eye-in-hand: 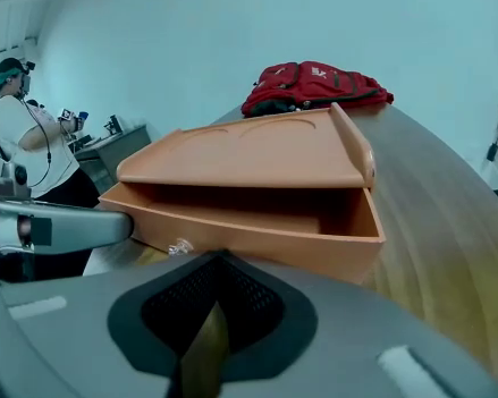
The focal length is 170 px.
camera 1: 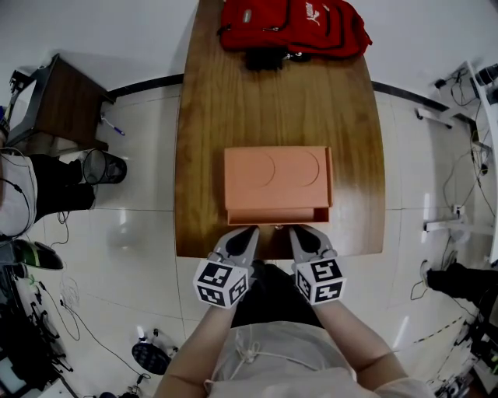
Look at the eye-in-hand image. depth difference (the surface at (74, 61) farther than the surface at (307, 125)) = 26.4 inches
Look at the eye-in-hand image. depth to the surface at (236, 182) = 4.8 inches
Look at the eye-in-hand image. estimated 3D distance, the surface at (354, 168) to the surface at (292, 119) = 4.5 inches
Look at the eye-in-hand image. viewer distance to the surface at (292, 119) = 7.4 inches
